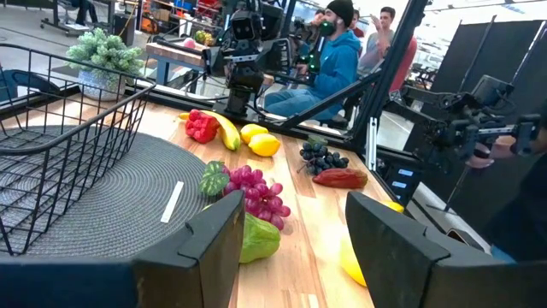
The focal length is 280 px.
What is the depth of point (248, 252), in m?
0.297
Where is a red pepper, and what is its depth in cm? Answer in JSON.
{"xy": [202, 123], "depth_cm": 57.8}
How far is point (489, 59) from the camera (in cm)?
221.7
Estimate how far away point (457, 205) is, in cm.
228.6
